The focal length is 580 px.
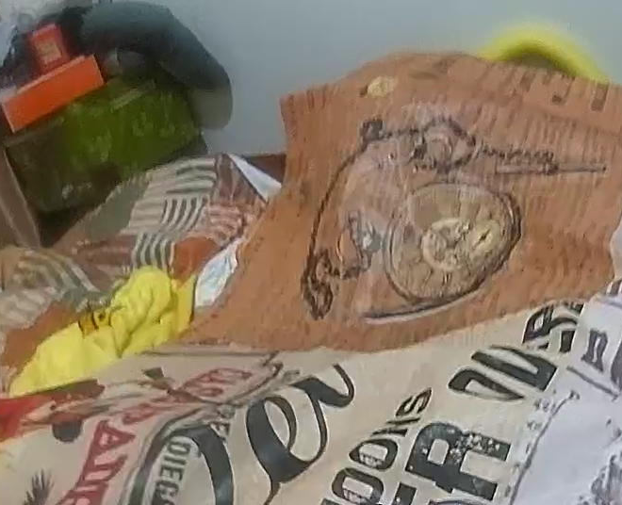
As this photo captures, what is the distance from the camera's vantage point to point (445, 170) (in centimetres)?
55.1

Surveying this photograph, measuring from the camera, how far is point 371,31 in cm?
140.3

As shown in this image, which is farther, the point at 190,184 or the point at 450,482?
the point at 190,184

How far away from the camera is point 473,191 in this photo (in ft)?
1.749

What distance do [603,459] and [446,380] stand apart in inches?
3.41

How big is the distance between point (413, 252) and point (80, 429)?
321 mm

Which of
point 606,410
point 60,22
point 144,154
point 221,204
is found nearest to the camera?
point 606,410

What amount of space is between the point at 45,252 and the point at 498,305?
86.3cm

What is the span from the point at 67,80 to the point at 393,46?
828 mm

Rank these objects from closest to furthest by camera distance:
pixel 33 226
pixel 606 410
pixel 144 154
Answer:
pixel 606 410 < pixel 144 154 < pixel 33 226

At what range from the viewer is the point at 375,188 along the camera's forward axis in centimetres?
55.8

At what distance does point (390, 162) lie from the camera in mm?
564

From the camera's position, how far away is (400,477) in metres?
0.239

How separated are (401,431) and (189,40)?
59.56 inches

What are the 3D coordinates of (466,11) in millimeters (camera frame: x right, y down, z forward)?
(337, -580, 1254)

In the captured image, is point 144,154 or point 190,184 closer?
point 190,184

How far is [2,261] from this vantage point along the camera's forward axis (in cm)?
99.8

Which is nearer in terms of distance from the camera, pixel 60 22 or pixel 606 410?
pixel 606 410

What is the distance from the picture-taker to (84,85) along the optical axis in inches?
56.09

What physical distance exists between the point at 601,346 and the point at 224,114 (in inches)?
63.40

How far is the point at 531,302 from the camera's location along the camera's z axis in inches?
15.12

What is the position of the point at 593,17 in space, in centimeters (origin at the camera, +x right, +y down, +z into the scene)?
(58.6, -55.3, 111.0)

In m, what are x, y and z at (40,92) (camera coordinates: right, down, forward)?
(-0.709, -0.445, 1.375)
